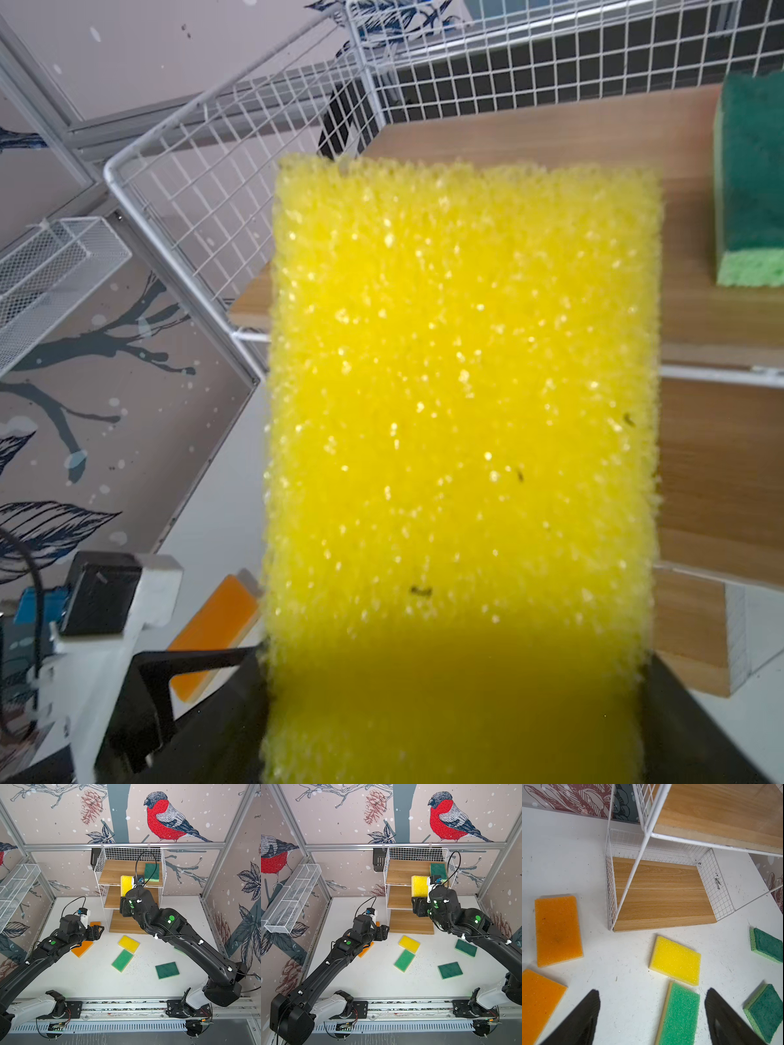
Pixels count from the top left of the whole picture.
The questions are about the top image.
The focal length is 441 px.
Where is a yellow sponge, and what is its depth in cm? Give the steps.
Position in the image: (461, 407)
Edge pixels: (267, 469), (657, 480)
Span in pixels = √((657 - 267)² + (480 - 469)²) = 390 px
True span ≈ 6.6 cm
Distance from the camera = focal length × true span / span in pixels = 441 × 6.6 / 390 = 7.5 cm
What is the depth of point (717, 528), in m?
0.252
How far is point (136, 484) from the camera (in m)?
0.689
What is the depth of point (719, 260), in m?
0.146
